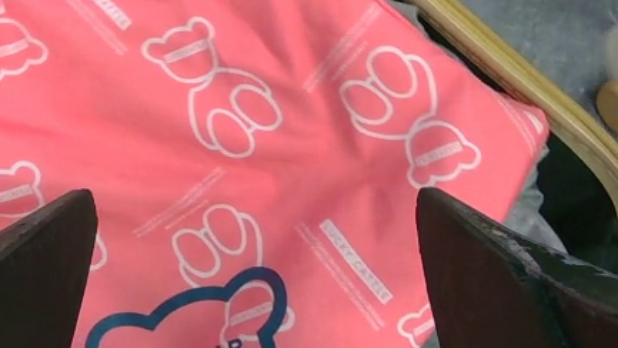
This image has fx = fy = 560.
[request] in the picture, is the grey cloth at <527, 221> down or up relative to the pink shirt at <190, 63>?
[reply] Down
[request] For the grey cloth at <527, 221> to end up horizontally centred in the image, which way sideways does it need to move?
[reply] Left
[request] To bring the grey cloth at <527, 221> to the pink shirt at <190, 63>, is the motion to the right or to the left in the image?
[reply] Left
